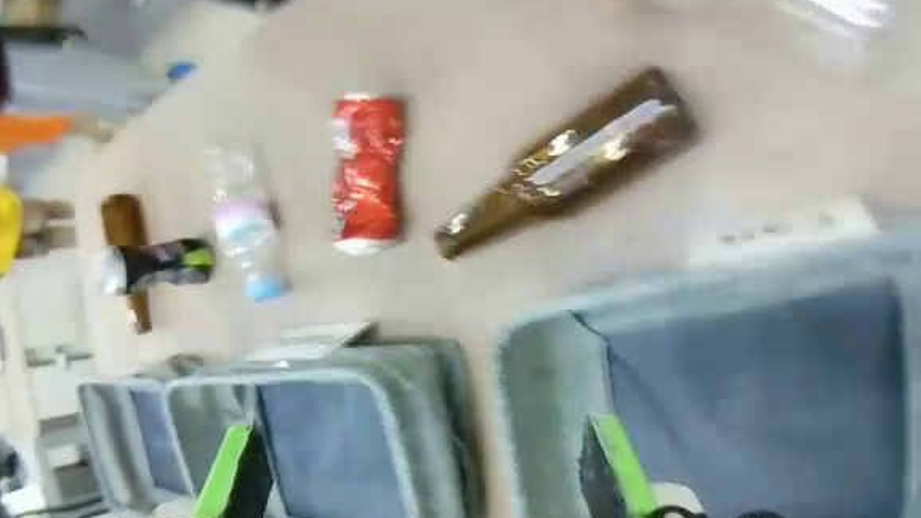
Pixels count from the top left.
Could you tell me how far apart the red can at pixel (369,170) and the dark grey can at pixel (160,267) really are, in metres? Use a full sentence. The distance separating the red can at pixel (369,170) and the dark grey can at pixel (160,267) is roughly 0.290 m.
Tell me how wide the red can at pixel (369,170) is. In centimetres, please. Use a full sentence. The estimated width of the red can at pixel (369,170) is 5.4 cm.
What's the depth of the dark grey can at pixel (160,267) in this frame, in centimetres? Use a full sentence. Seen from the camera, the dark grey can at pixel (160,267) lies at a depth of 59.6 cm.
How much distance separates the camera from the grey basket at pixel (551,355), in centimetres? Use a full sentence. The camera is separated from the grey basket at pixel (551,355) by 37.7 cm.
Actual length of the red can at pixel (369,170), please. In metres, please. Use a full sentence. Taking its longest dimension, the red can at pixel (369,170) measures about 0.124 m.
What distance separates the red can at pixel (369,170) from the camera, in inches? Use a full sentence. Relative to the camera, the red can at pixel (369,170) sits at a depth of 17.7 in.
